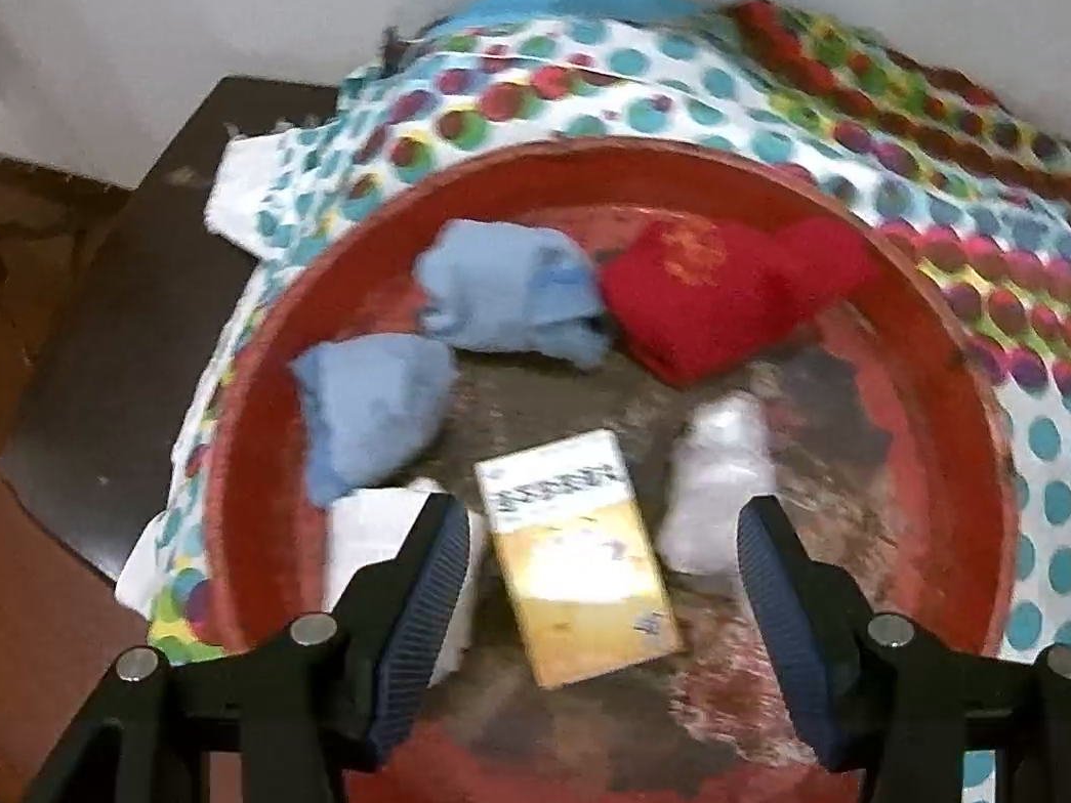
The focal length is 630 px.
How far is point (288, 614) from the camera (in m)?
0.217
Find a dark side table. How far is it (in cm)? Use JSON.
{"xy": [131, 329], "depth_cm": 43.7}
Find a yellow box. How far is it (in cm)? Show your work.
Pixel: (577, 569)
Endpoints: (503, 581), (649, 536)
Apparent size = sqrt((649 - 503)^2 + (581 - 536)^2) = 153 px
True size ≈ 5.4 cm
Distance = focal length * true size / apparent size = 630 * 5.4 / 153 = 22.2 cm
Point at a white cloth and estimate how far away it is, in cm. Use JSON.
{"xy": [367, 539], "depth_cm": 19.7}
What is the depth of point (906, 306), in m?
0.268
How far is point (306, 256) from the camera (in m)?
0.297
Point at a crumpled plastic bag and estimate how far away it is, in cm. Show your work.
Pixel: (721, 482)
Endpoints: (671, 476), (774, 495)
Apparent size = sqrt((774 - 671)^2 + (495 - 476)^2) = 105 px
True size ≈ 3.9 cm
Distance = focal length * true size / apparent size = 630 * 3.9 / 105 = 23.4 cm
